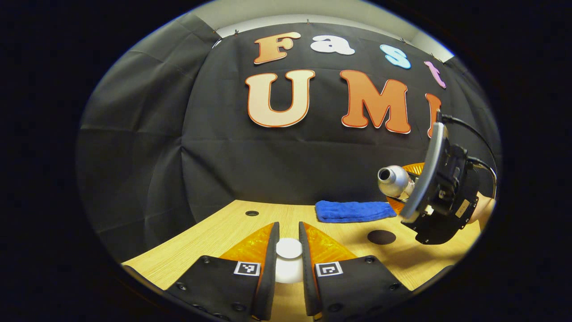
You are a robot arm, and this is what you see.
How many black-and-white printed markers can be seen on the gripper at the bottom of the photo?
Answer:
Two
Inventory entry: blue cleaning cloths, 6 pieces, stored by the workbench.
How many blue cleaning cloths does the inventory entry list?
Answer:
6 pieces
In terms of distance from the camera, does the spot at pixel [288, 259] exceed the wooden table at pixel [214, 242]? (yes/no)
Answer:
no
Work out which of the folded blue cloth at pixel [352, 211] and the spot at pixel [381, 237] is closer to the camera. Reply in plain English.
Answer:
It's the spot at pixel [381, 237].
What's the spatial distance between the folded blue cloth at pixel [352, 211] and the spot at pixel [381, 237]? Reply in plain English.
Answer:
approx 197 millimetres
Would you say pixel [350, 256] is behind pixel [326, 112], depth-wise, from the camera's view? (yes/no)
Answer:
no
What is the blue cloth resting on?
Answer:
The blue cloth is on the light wooden table.
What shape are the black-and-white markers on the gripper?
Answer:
Square
